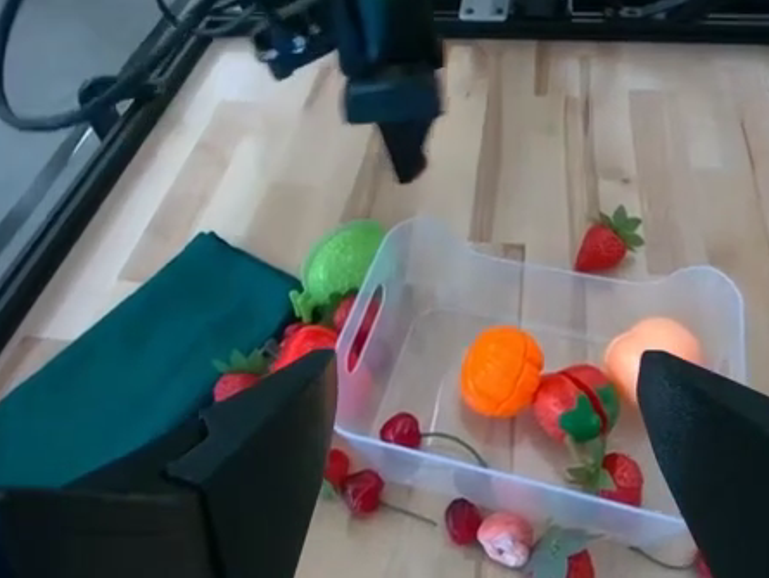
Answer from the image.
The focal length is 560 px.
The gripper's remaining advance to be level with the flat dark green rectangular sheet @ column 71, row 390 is 217 millimeters.
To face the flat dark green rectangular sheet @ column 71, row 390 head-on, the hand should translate 250 millimeters to the left and 138 millimeters down.
